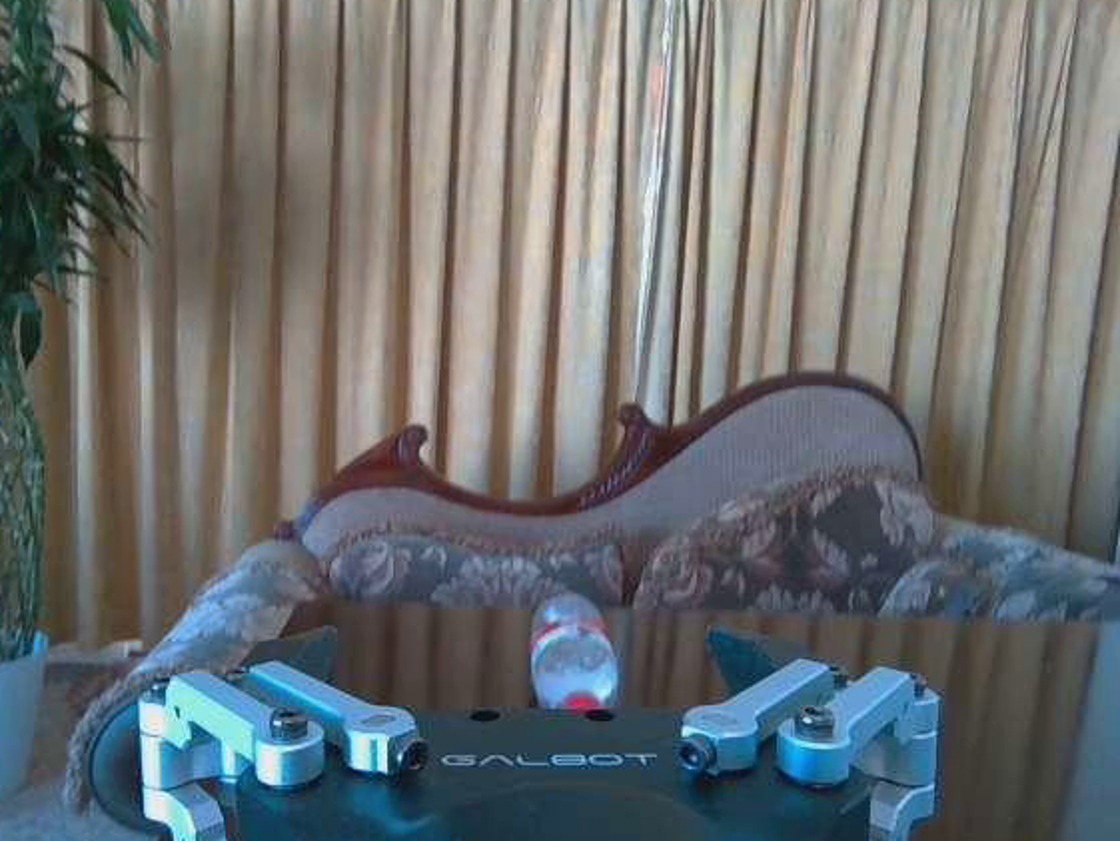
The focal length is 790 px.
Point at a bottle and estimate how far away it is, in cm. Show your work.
Position in the image: (571, 654)
Edge pixels: (532, 652), (613, 652)
Size in pixels = 613 - 532 = 81 px
Physical size ≈ 6.2 cm
Depth = focal length × physical size / size in pixels = 790 × 6.2 / 81 = 60.5 cm
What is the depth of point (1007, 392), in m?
2.712
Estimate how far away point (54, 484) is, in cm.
249.0
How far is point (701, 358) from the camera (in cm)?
262.6
